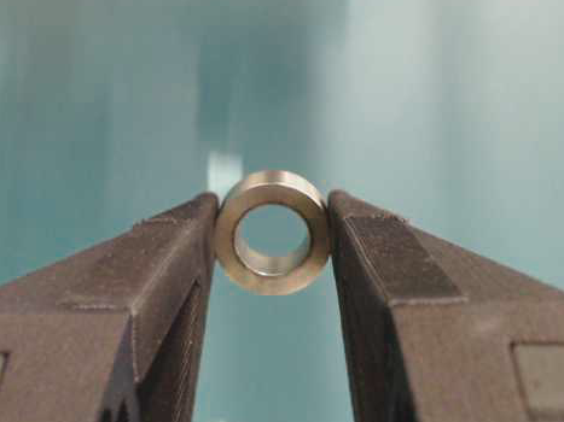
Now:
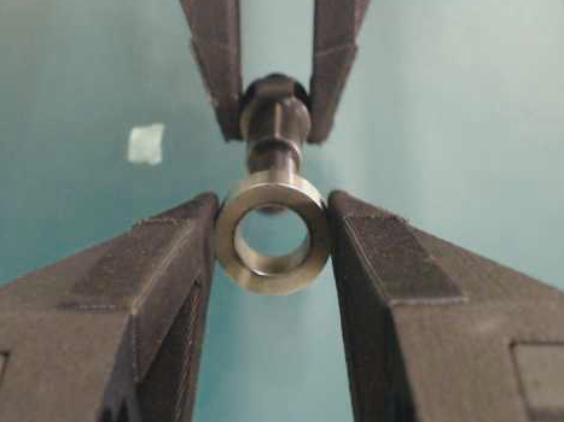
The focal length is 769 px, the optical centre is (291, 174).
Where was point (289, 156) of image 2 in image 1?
moved
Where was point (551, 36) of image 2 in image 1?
out of view
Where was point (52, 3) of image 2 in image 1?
out of view
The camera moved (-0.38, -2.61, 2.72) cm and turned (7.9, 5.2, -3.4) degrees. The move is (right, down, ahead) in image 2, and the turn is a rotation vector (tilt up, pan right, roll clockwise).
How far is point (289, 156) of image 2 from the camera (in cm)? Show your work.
In image 1: it moved, so can't triangulate
Depth by eye ≈ 15.5 cm
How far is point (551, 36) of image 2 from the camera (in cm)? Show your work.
In image 1: out of view, so can't triangulate
Depth by eye ≈ 34.0 cm
